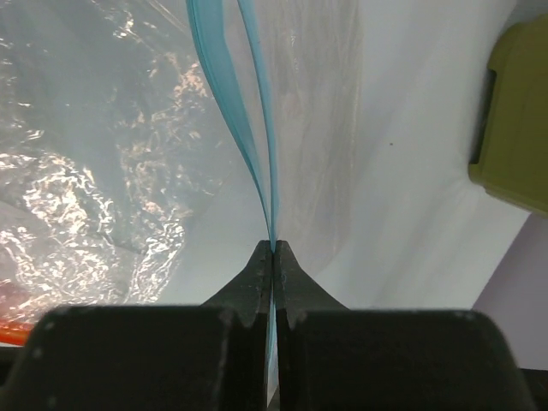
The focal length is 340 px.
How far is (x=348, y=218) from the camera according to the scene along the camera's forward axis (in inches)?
15.54

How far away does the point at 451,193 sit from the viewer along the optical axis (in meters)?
0.488

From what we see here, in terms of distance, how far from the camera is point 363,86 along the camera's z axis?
33.3 cm

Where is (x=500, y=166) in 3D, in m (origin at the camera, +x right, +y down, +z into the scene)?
(0.294, -0.055, 0.436)

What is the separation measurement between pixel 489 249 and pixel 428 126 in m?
0.358

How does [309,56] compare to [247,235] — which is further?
[247,235]

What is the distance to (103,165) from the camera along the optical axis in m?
0.239

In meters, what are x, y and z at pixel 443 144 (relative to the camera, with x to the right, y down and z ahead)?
(0.218, -0.084, 0.434)

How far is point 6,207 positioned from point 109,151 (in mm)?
73

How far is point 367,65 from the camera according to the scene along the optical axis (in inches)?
12.82

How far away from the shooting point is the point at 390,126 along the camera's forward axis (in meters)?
0.373

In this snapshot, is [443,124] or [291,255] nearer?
[291,255]

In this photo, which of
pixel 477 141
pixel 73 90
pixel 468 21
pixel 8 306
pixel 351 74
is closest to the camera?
pixel 73 90

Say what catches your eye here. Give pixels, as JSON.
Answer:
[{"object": "blue zipper", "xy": [215, 77]}]

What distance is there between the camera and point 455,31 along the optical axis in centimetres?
36.8

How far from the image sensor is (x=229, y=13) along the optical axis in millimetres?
246

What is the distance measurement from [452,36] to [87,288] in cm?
44.2

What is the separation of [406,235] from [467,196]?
13.6 centimetres
